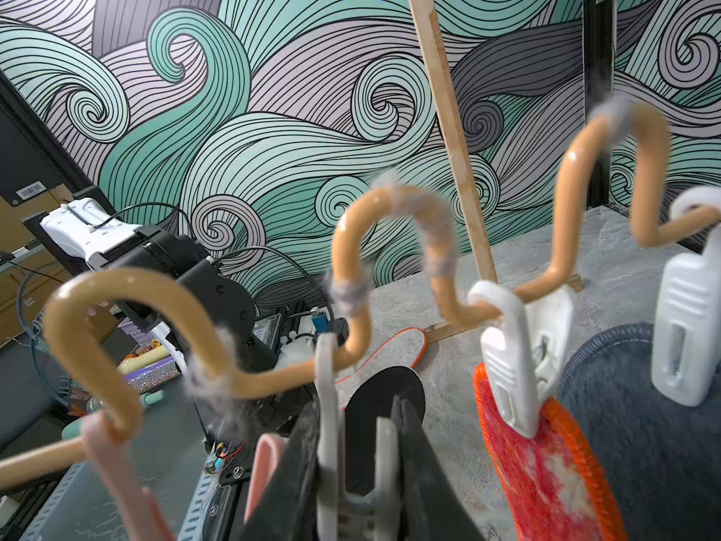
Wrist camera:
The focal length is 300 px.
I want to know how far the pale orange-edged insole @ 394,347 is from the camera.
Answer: Measured from the camera, the pale orange-edged insole @ 394,347 is 22.7 in away.
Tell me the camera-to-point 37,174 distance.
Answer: Relative to the camera, point 37,174 sits at a depth of 25.2 in.
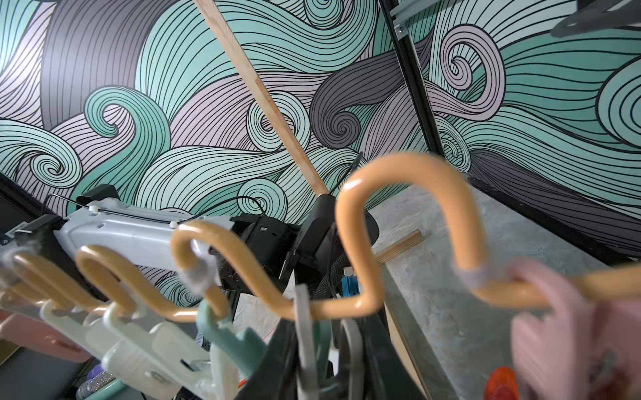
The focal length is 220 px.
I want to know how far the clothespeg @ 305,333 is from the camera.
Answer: Measured from the camera, the clothespeg @ 305,333 is 2.8 in away.
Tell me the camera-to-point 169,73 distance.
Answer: Relative to the camera, point 169,73 sits at a depth of 21.5 in.
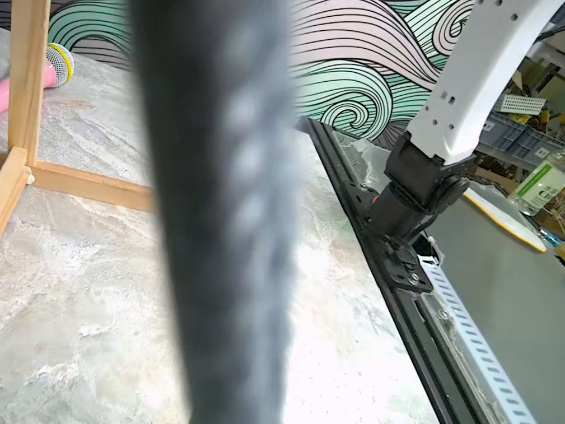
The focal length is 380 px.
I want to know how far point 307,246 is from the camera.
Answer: Measured from the camera, point 307,246 is 18.9 in away.
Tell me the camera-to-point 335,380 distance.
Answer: Relative to the camera, point 335,380 sits at a depth of 14.1 in.
